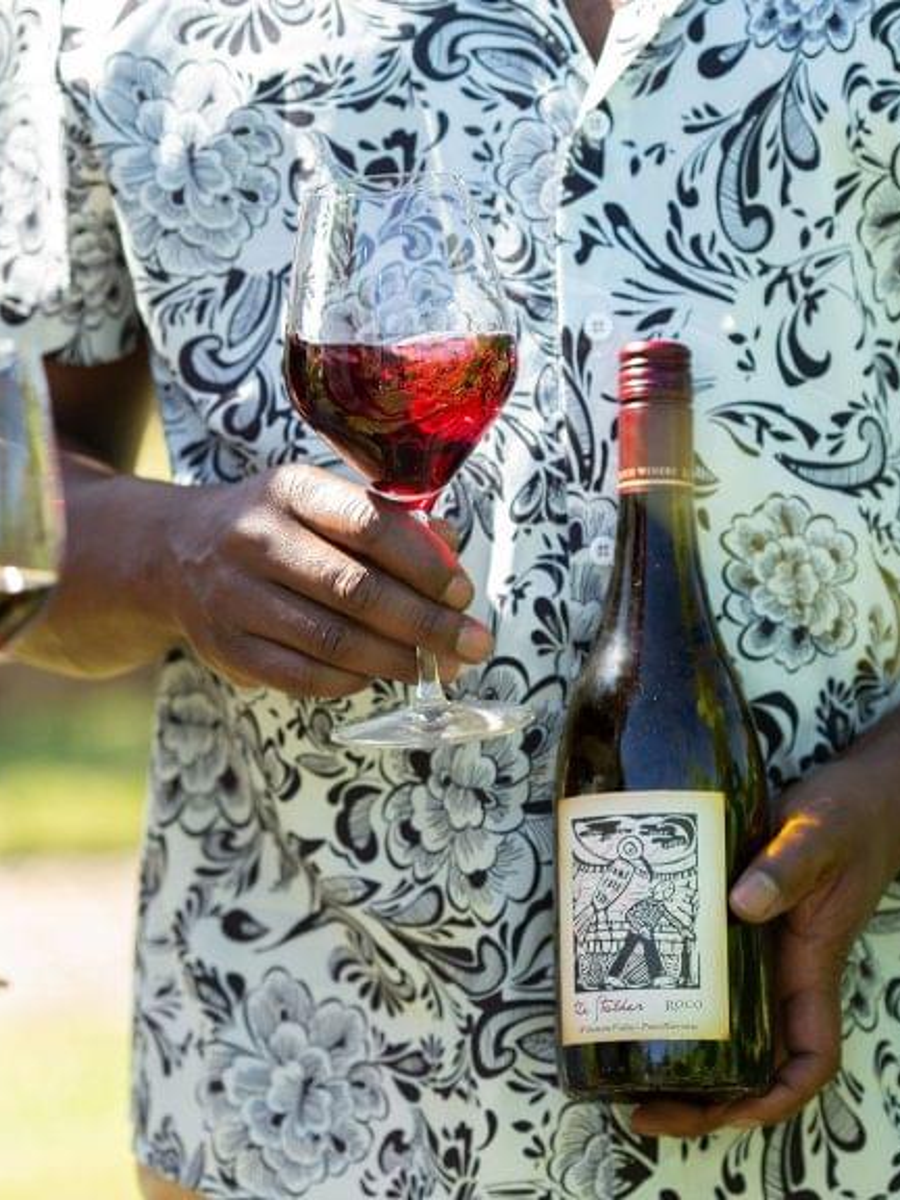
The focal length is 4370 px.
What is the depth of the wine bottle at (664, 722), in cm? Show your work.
Opposite edges: (650, 340), (669, 1098)
Actual span ≈ 29.7 cm
Span in pixels = √((669 − 650)² + (1098 − 340)²) = 758 px
Distance from the camera = focal length × actual span ÷ span in pixels = 4370 × 29.7 ÷ 758 = 171.2 cm
